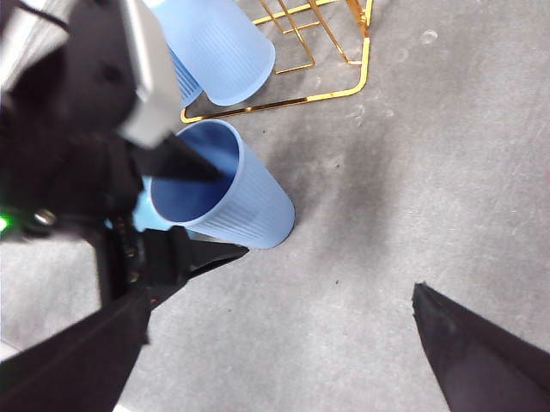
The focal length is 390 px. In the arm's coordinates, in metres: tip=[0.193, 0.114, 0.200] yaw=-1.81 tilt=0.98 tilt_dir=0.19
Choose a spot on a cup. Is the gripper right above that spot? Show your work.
Cup: at (253, 215)
Going straight down, the gripper lands at: (420, 357)
Gap right in the image ~ -0.084 m
Gap up in the image ~ 0.092 m
Image right, in the arm's axes = (cos(yaw), sin(yaw)) = (cos(-1.81), sin(-1.81)) = (-0.237, -0.972)
Image up, in the arm's axes = (-sin(yaw), cos(yaw)) = (0.972, -0.237)
Move = gap right * image right + gap up * image up = -0.084 * (-0.237, -0.972) + 0.092 * (0.972, -0.237) = (0.109, 0.060) m
Goal = tip + move = (0.193, 0.114) + (0.109, 0.060) = (0.302, 0.174) m
Distance to move = sqrt(0.109**2 + 0.060**2) = 0.124 m
Lined up (within 0.02 m)? 0.124 >= 0.02, so no
